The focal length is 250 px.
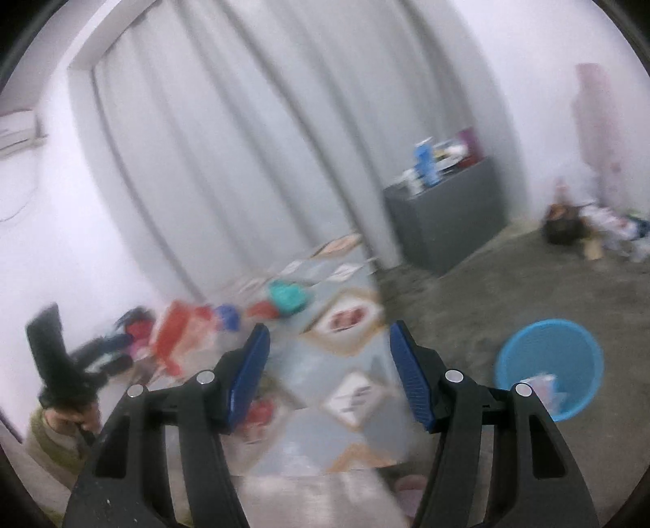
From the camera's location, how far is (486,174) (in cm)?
94.6

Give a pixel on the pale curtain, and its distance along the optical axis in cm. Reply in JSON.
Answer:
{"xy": [244, 142], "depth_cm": 115.8}

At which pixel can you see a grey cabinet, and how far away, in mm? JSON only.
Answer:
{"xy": [447, 211], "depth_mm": 957}

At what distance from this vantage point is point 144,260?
4.036 ft

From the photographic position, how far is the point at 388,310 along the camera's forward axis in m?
1.058

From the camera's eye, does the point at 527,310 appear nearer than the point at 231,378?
No

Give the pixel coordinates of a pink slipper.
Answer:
[406,487]

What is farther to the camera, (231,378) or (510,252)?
(510,252)

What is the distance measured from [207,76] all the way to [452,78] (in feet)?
4.377

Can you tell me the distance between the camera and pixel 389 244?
4.217 ft

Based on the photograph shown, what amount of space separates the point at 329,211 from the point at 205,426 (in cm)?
121.7

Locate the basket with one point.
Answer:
[549,366]

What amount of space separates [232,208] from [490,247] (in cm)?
137.9

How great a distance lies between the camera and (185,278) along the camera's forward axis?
4.839 ft

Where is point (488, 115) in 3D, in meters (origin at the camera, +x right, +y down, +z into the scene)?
(0.773, -0.744, 0.870)

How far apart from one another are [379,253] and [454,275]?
431 millimetres

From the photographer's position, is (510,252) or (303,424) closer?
(303,424)

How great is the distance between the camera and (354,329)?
344 mm

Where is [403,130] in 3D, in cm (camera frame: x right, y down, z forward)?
(37.9, -70.9, 111.5)

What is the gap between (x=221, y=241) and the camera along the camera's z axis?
4.592ft

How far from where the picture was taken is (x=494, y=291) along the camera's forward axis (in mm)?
820
